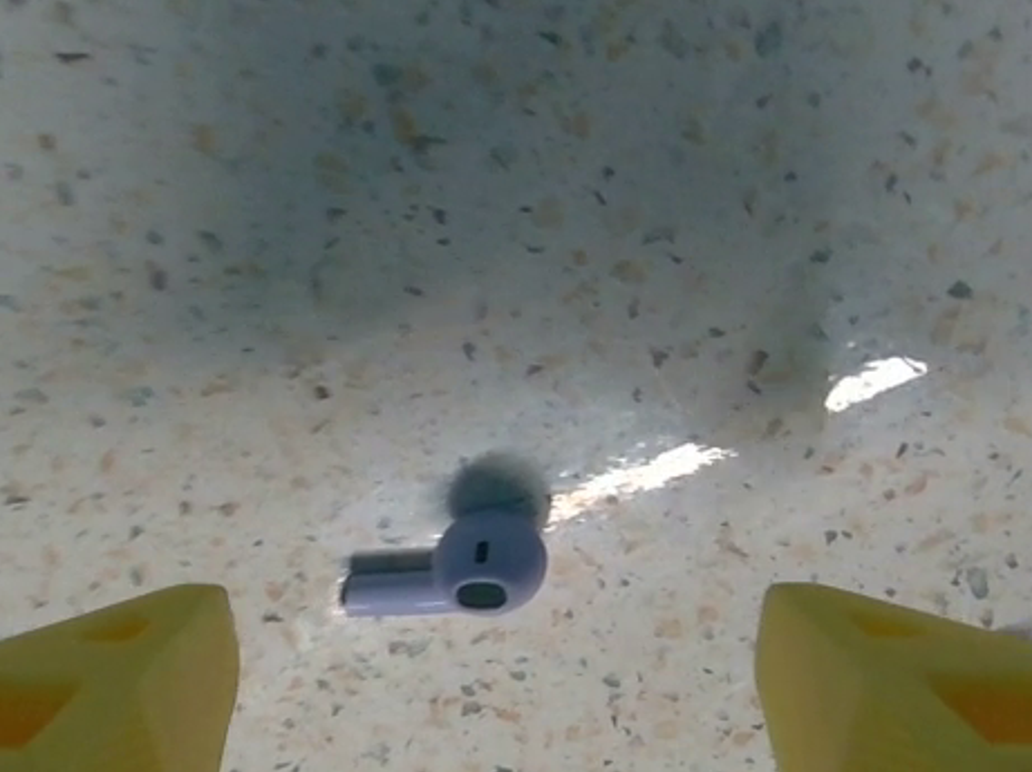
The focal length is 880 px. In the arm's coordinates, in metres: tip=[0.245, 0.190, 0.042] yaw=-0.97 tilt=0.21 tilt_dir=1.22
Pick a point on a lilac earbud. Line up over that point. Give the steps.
Lilac earbud: pixel (446, 569)
Spot straight below the gripper: (519, 499)
Error right in the image ≈ -0.010 m
Error up in the image ≈ -0.007 m
Image right, in the arm's axes = (cos(yaw), sin(yaw)) = (cos(-0.97), sin(-0.97)) = (0.565, -0.825)
Image up, in the arm's axes = (-sin(yaw), cos(yaw)) = (0.825, 0.565)
Move = error right × image right + error up × image up = -0.010 × (0.565, -0.825) + (-0.007) × (0.825, 0.565) = (-0.011, 0.004) m
Target = tip + move = (0.245, 0.190) + (-0.011, 0.004) = (0.234, 0.194) m
Distance to move = √((-0.011)² + 0.004²) = 0.012 m
Lined up to begin with (within 0.02 m)? 0.012 < 0.02, so yes
